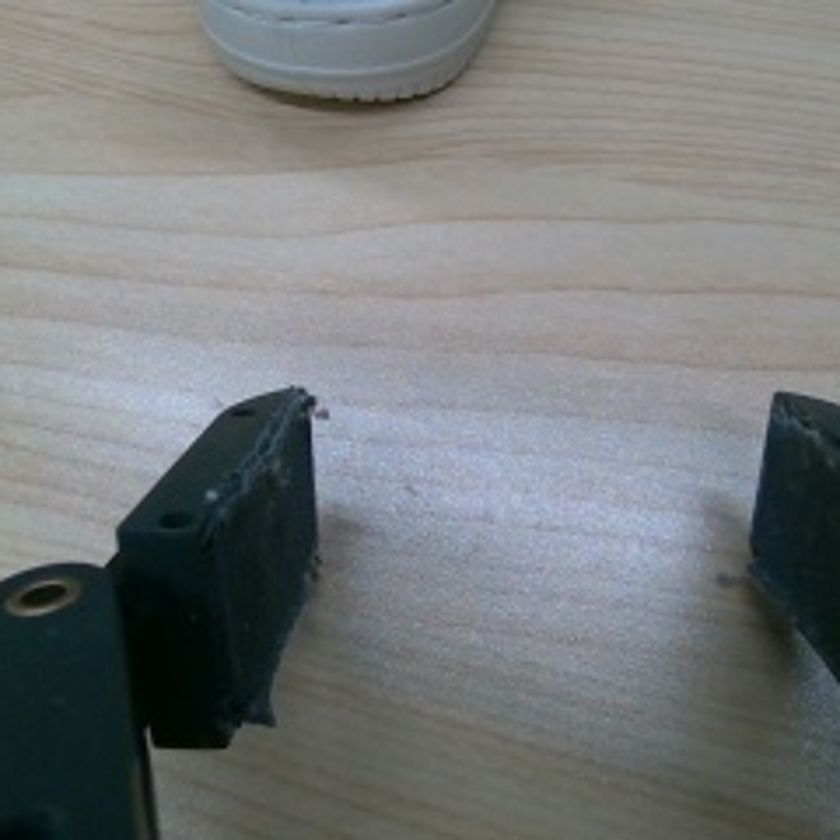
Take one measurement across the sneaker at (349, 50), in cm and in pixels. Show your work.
Physical size ≈ 4.9 cm
Endpoints: (218, 50), (474, 50)
Apparent size = 474 − 218 = 256 px
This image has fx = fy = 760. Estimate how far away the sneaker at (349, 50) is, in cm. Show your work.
Distance = focal length × physical size ÷ apparent size = 760 × 4.9 ÷ 256 = 14.5 cm
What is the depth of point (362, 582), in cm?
10.5
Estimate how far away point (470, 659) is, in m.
0.10
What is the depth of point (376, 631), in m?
0.10
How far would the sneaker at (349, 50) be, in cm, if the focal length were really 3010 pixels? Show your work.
Distance = focal length × physical size ÷ apparent size = 3010 × 4.9 ÷ 256 = 57.6 cm
